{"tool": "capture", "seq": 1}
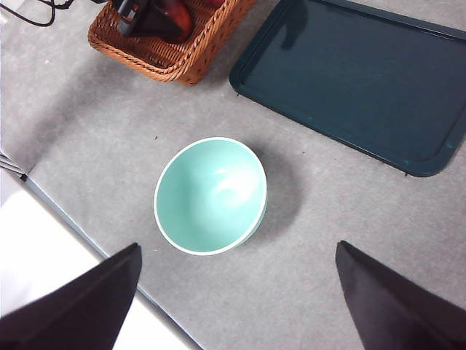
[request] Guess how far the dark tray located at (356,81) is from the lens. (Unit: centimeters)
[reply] 36.7
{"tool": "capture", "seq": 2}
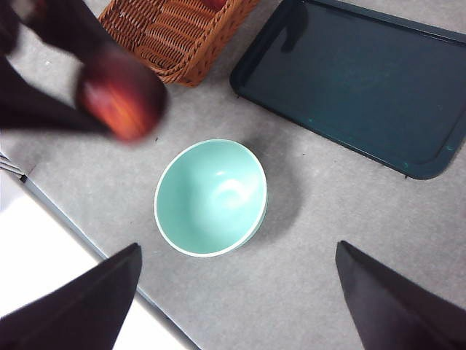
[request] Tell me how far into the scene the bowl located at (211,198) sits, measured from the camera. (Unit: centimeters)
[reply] 37.9
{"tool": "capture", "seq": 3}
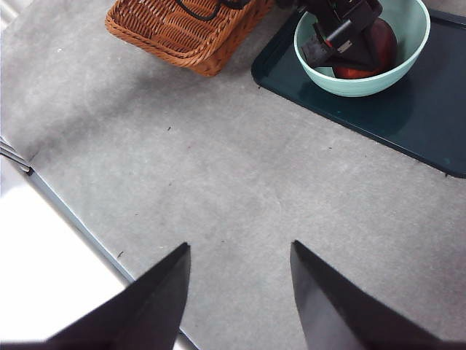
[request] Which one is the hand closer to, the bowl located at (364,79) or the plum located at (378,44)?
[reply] bowl
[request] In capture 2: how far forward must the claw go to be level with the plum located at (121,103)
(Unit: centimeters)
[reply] 5.4
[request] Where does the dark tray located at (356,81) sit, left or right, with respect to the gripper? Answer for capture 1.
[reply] right
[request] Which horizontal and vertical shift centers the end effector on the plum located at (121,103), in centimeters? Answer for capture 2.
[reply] left 5.6, up 4.7
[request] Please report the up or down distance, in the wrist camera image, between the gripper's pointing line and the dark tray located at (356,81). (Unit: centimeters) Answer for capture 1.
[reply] up 3.6
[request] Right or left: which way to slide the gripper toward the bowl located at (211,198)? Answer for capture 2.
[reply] left
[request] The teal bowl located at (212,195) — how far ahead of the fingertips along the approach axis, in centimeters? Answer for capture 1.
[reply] 24.0
